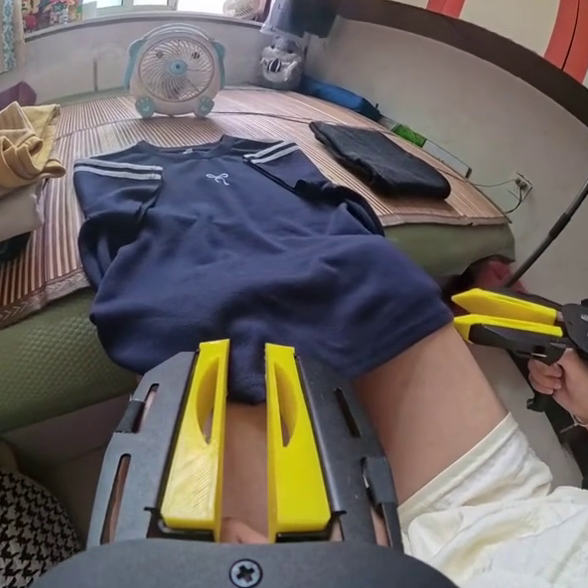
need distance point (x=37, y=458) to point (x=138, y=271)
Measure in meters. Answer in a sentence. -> The vector from point (x=37, y=458) to point (x=138, y=271) has a length of 0.558 meters.
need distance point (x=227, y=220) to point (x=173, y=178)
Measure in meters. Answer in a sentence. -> The vector from point (x=227, y=220) to point (x=173, y=178) has a length of 0.174 meters.
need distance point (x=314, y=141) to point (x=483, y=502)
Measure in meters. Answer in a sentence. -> The vector from point (x=314, y=141) to point (x=483, y=502) has a length of 0.917 meters.
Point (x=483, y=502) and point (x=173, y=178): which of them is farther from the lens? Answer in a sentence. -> Comparing point (x=483, y=502) with point (x=173, y=178), the object at greater depth is point (x=173, y=178).
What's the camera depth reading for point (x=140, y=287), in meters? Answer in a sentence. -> The distance between the lens and point (x=140, y=287) is 0.280 meters.
